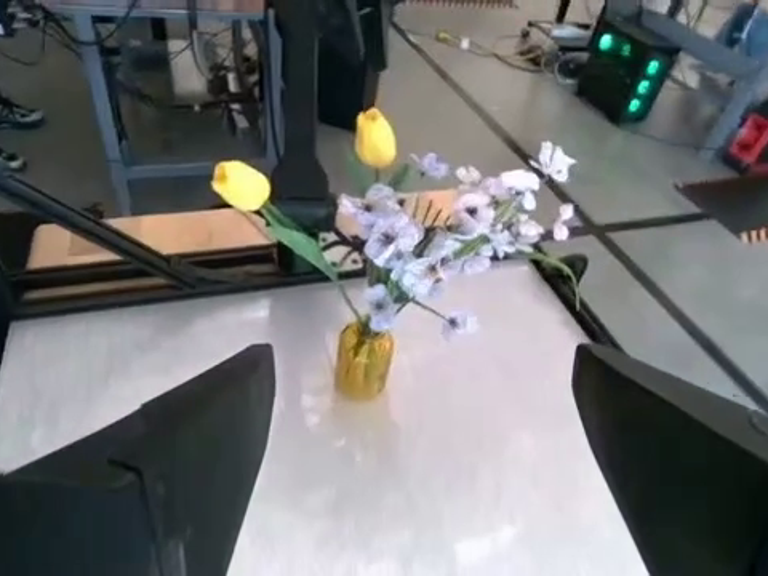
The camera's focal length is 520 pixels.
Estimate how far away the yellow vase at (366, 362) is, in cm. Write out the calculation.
Real size ≈ 5.9 cm
Opposite edges: (336, 355), (389, 368)
Apparent size = √((389 - 336)² + (368 - 355)²) = 55 px
Depth = focal length · real size / apparent size = 520 · 5.9 / 55 = 55.8 cm
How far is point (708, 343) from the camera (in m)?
1.913
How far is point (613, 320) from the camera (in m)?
1.942
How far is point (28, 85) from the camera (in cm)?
264.1
